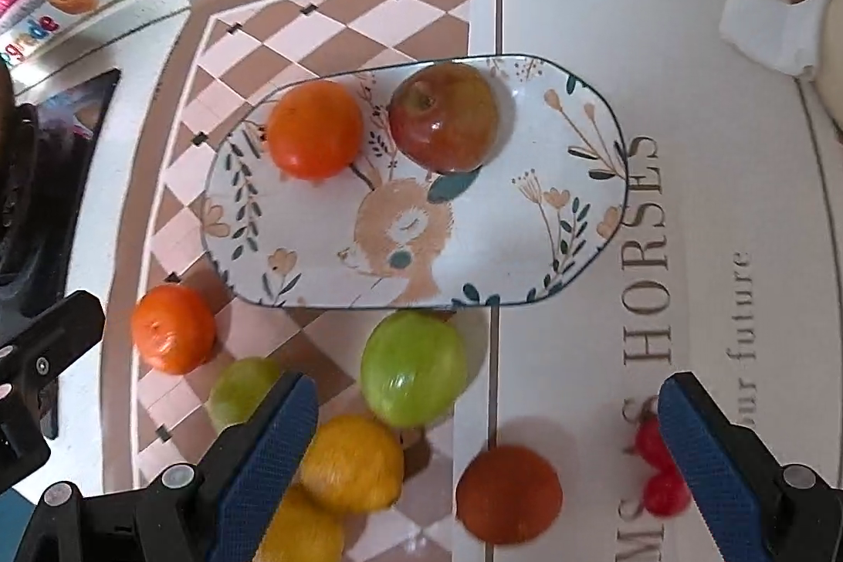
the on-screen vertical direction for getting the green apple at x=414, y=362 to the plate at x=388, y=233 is up
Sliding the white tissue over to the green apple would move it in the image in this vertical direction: down.
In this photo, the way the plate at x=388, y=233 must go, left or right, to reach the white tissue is right.
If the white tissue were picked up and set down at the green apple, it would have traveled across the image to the left.
